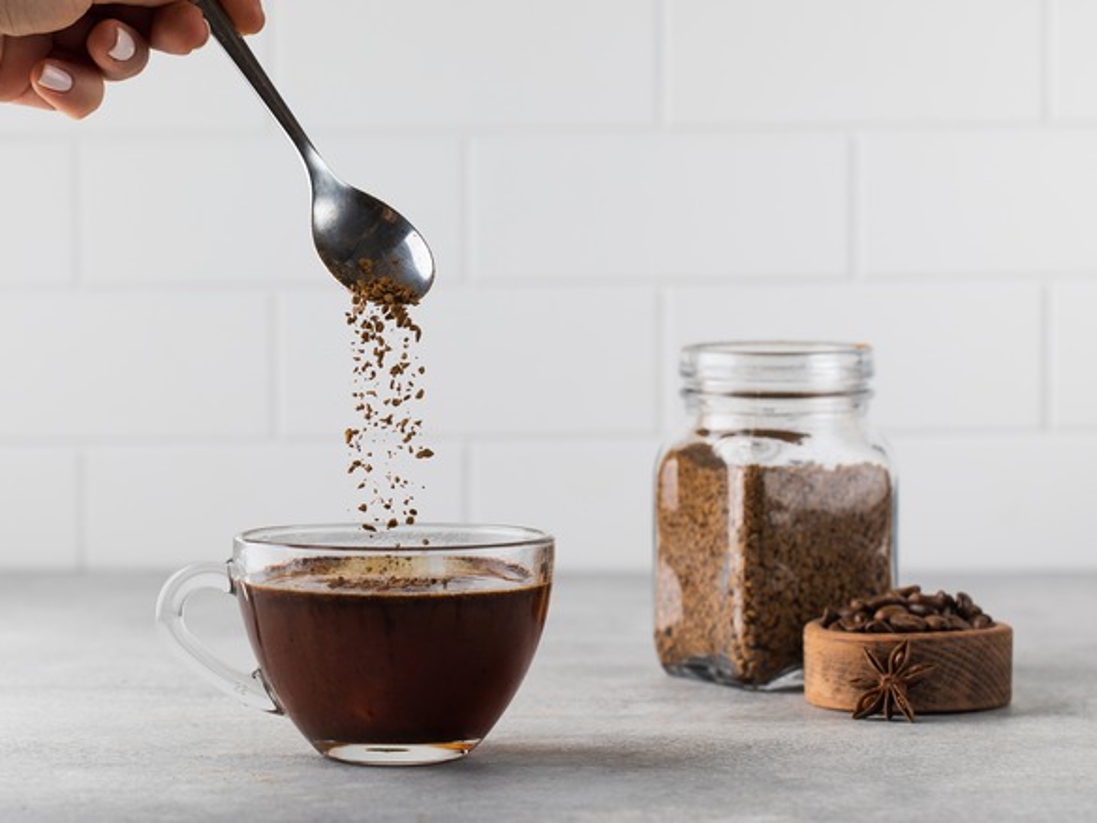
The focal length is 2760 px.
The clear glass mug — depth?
87.8 centimetres

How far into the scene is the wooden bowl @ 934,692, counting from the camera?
97.9 centimetres

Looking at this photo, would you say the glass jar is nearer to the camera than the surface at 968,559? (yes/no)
yes

